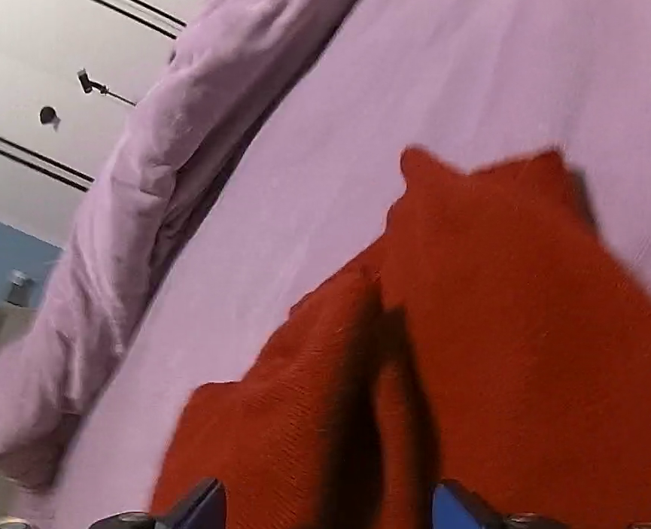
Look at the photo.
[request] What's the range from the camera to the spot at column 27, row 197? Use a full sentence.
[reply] From where the picture was taken, the spot at column 27, row 197 is about 2.281 metres away.
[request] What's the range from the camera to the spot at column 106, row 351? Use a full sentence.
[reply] From where the picture was taken, the spot at column 106, row 351 is about 0.960 metres away.
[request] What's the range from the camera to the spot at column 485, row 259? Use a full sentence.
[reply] From where the picture was taken, the spot at column 485, row 259 is about 0.178 metres away.
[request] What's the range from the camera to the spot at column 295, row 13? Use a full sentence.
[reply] From where the picture was taken, the spot at column 295, row 13 is about 0.629 metres away.
